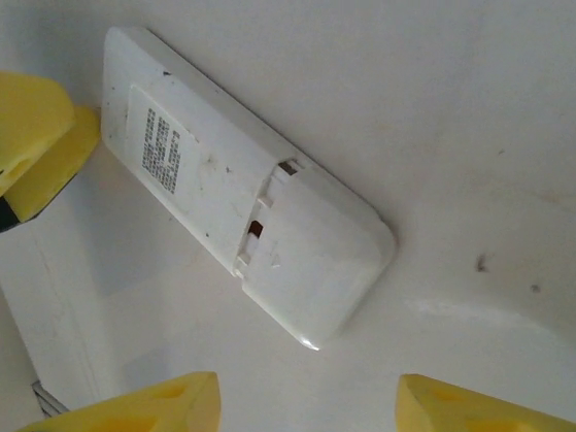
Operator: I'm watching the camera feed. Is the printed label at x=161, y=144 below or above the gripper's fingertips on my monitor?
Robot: Above.
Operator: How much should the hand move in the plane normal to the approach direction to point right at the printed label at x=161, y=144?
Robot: 5.4 cm to the left, 4.0 cm up.
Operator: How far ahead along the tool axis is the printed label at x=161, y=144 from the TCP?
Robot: 7.8 cm.
